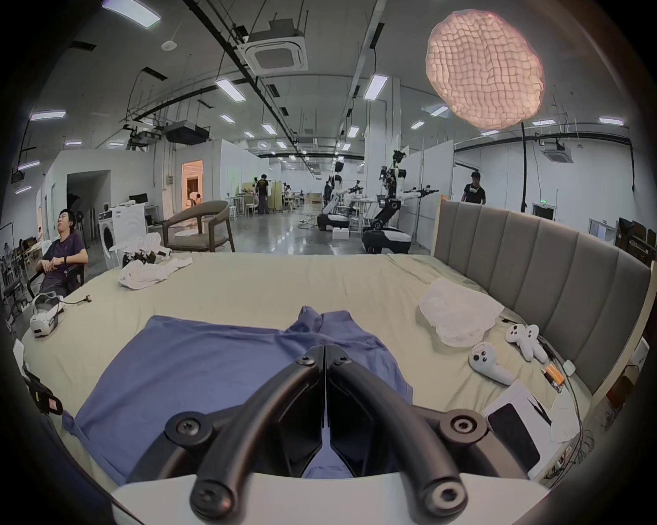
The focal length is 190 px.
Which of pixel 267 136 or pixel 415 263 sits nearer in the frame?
pixel 415 263

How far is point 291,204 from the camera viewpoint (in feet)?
22.548

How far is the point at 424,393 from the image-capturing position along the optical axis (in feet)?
0.936

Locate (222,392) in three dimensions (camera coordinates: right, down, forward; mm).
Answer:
(-194, 236, 268)

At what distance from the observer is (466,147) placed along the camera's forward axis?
5767 millimetres

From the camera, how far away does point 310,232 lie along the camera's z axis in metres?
4.148

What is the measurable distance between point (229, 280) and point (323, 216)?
3.584 meters

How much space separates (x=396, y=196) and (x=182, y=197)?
24.540 feet

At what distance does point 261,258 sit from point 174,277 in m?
0.451

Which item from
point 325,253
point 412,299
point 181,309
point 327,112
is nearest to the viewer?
point 181,309

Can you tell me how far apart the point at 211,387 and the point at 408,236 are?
2805 millimetres

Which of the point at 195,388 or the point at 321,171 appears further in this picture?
the point at 321,171

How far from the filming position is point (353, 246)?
3.098 metres

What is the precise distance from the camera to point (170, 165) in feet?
16.834

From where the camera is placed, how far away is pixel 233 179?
6.405m

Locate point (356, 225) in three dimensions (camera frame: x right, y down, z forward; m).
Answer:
(0.636, -0.878, 4.400)

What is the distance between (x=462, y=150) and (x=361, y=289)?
9327mm

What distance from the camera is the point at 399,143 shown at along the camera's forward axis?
3.237 meters

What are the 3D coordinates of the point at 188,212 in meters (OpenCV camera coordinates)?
(-1.370, -0.496, 1.543)

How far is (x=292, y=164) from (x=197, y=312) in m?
7.598

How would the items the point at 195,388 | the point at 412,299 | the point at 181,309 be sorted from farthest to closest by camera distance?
the point at 412,299 → the point at 181,309 → the point at 195,388

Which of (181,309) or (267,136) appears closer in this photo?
(181,309)

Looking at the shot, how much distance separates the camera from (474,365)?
12.51 inches
